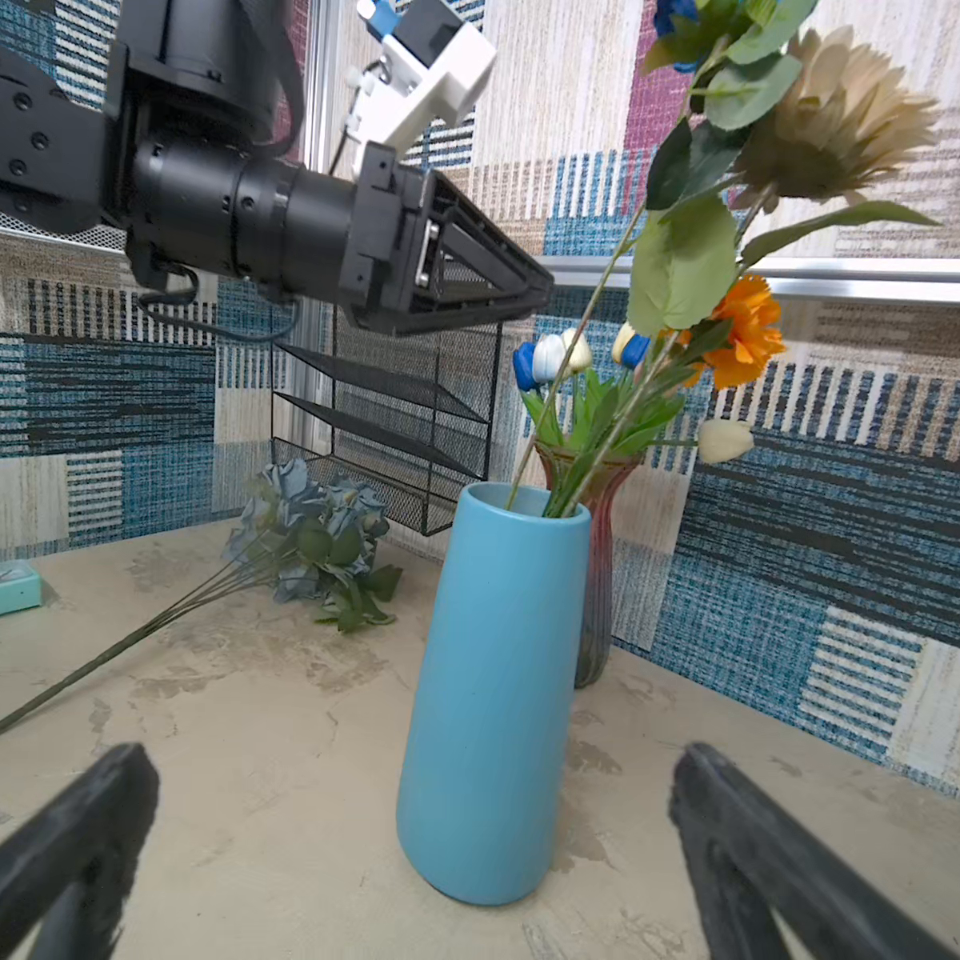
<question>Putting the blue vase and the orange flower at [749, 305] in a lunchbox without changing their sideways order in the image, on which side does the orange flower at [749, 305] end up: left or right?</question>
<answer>right</answer>
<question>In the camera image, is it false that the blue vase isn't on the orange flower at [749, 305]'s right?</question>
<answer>no</answer>
